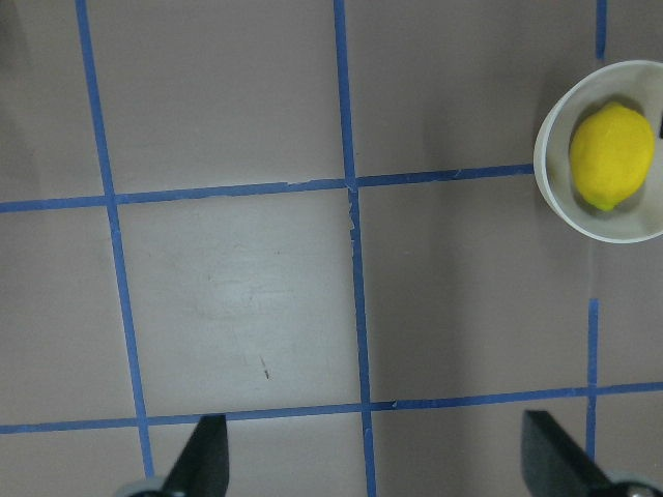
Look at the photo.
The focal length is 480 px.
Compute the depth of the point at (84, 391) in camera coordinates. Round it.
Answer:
About 0.51 m
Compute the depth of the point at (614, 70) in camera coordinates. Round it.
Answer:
About 0.40 m
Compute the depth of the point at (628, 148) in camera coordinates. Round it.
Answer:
About 0.41 m
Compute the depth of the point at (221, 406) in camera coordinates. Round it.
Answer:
About 0.51 m
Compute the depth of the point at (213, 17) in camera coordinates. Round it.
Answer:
About 0.45 m
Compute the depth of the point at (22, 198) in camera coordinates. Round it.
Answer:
About 0.48 m
